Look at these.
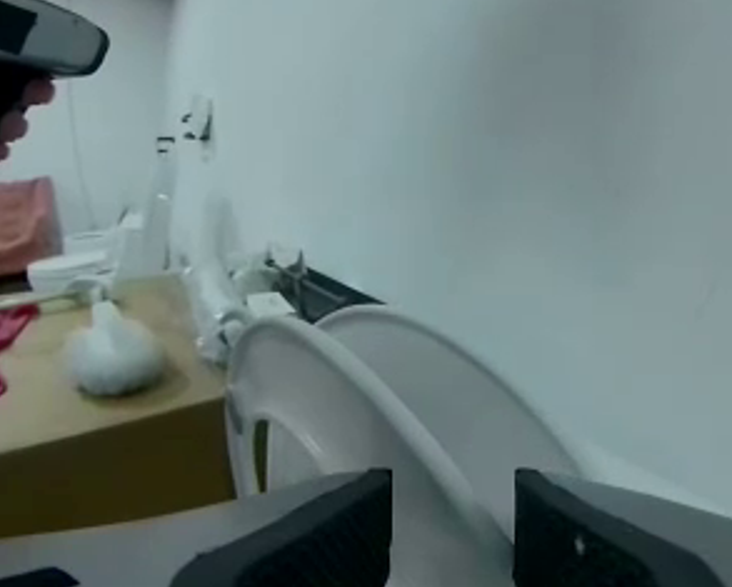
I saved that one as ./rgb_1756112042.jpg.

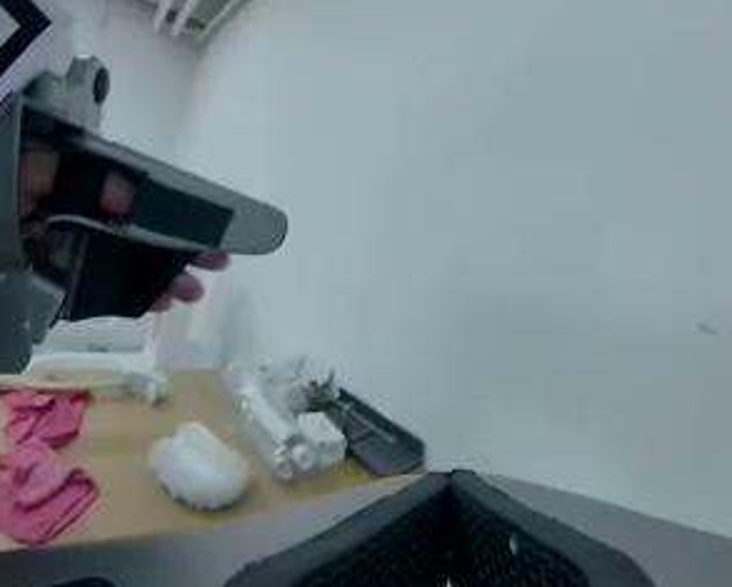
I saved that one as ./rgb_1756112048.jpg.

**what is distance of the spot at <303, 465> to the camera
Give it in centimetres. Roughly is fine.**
62 centimetres.

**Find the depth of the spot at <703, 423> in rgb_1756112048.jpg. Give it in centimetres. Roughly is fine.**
Roughly 32 centimetres.

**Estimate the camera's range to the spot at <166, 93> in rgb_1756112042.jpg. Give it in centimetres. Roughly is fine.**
I'd estimate 256 centimetres.

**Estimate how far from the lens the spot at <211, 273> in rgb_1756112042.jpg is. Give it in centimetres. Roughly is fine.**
The spot at <211, 273> in rgb_1756112042.jpg sits about 76 centimetres away.

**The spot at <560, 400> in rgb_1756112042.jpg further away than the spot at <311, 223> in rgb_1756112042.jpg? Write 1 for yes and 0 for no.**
0

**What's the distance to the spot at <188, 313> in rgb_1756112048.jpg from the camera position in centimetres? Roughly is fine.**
That's 128 centimetres.

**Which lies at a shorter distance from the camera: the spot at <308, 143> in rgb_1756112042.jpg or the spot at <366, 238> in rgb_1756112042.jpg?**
Should be the spot at <366, 238> in rgb_1756112042.jpg.

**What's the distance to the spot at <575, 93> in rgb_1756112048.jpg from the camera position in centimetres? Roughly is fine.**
That's 49 centimetres.

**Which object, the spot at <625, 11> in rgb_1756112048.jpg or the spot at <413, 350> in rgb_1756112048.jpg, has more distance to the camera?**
The spot at <413, 350> in rgb_1756112048.jpg is further.

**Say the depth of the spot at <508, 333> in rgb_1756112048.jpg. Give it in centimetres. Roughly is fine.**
About 56 centimetres from the camera.

